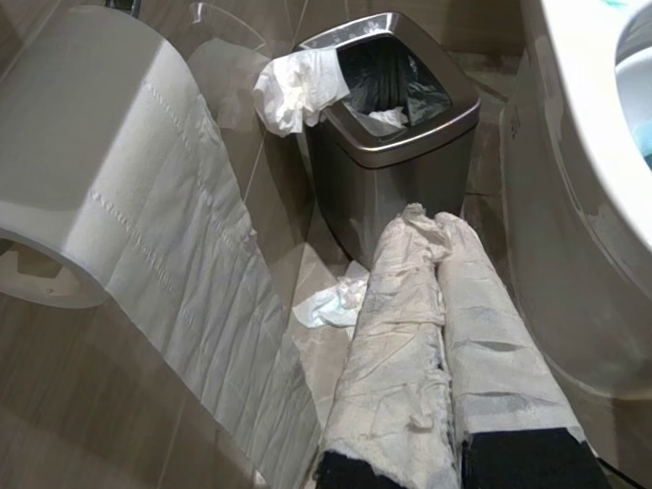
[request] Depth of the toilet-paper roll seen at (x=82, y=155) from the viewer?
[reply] The depth is 21.6 cm.
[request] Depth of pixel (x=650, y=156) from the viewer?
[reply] The depth is 63.6 cm.
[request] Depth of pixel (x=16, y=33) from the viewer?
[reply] The depth is 29.7 cm.
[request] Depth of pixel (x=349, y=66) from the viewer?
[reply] The depth is 74.0 cm.
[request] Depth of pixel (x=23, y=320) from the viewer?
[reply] The depth is 32.8 cm.
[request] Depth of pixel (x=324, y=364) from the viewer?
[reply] The depth is 82.5 cm.
